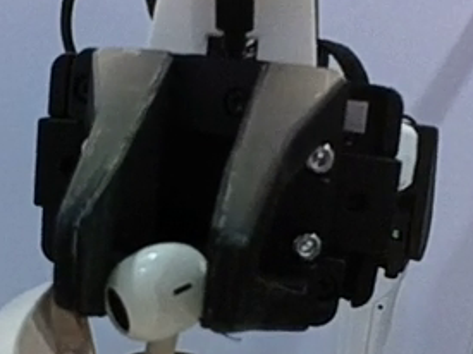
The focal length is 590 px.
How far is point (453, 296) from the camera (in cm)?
80.2
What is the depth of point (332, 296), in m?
0.148
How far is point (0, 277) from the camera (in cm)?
89.2
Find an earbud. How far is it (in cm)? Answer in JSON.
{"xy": [155, 287], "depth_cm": 9.2}
